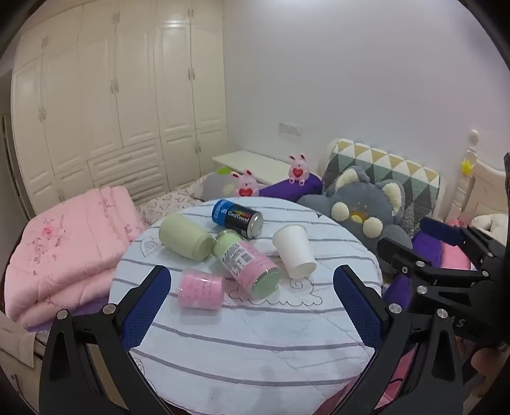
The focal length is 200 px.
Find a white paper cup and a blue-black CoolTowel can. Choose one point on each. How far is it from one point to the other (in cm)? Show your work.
White paper cup: at (291, 241), depth ≈ 34.5 cm
Blue-black CoolTowel can: at (231, 215), depth ≈ 43.3 cm
Gap across the image ≈ 12.4 cm
Depth gap = 43.3 - 34.5 = 8.8 cm
Distance = √(gap across the image² + depth gap²) = √(12.4² + 8.8²) = 15.2 cm
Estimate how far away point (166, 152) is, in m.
1.77
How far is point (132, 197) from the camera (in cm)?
170.8
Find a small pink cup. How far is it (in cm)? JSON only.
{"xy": [200, 290], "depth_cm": 26.6}
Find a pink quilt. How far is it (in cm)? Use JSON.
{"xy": [83, 252], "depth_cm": 59.1}
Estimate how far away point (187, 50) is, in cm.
138.8
